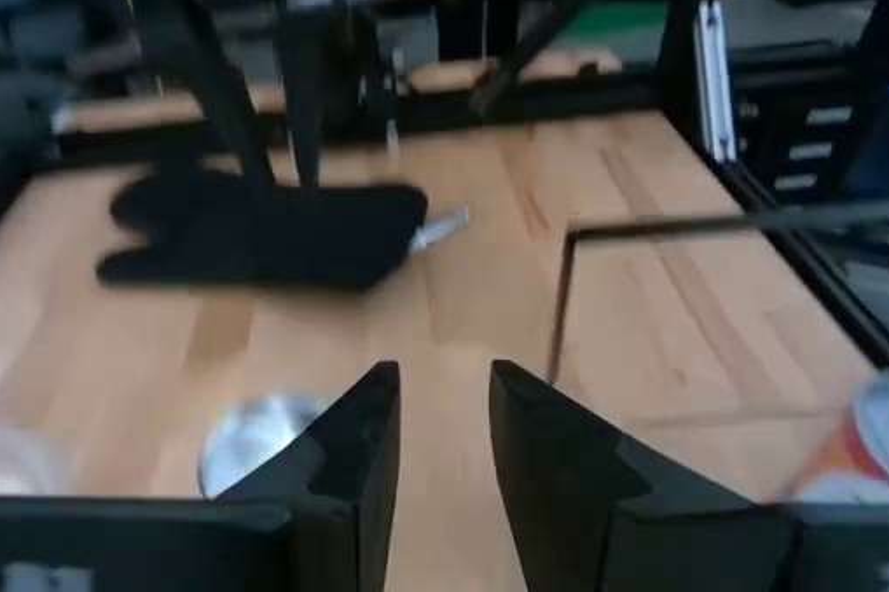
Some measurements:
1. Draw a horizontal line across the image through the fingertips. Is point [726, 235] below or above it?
above
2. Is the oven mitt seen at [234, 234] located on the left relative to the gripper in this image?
yes
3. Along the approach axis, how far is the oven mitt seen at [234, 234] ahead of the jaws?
15.4 inches
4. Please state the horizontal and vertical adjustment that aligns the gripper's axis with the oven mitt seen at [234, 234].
left by 5.9 inches / down by 3.0 inches
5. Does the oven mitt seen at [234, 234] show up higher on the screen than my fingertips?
yes
